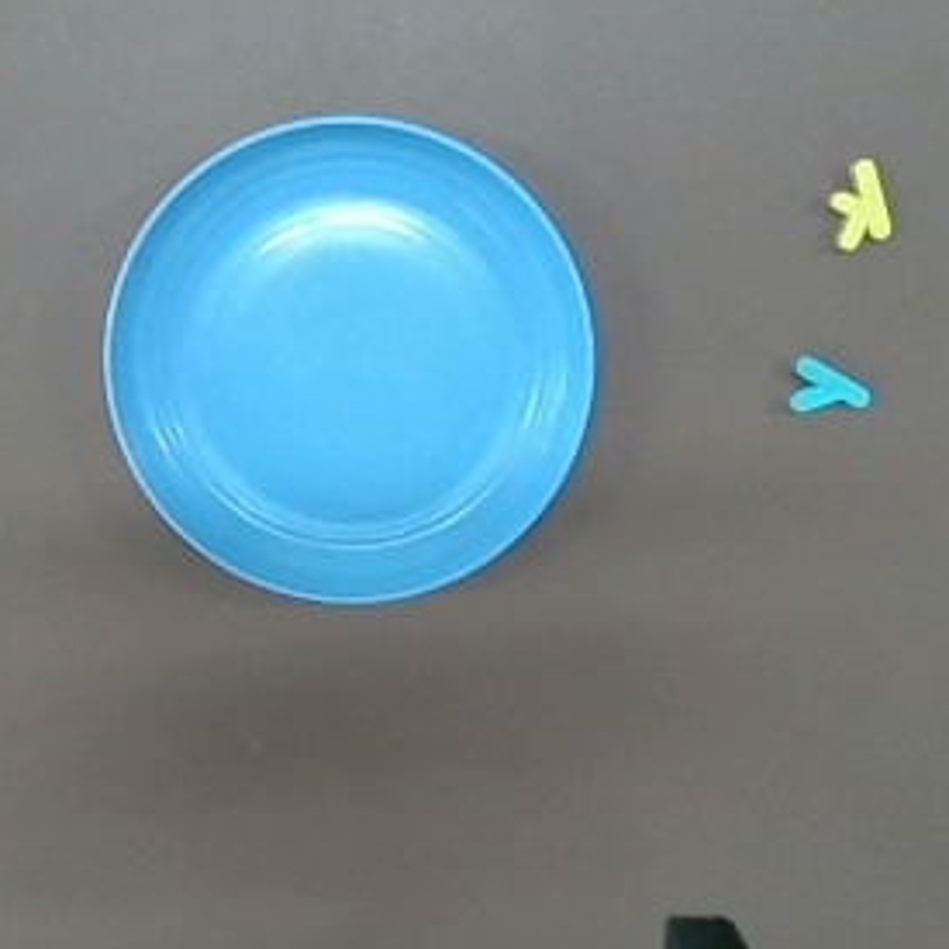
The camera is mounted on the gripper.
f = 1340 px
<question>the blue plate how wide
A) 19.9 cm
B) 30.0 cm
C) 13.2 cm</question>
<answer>A</answer>
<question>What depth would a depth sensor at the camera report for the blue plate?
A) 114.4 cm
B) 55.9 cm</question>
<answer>B</answer>
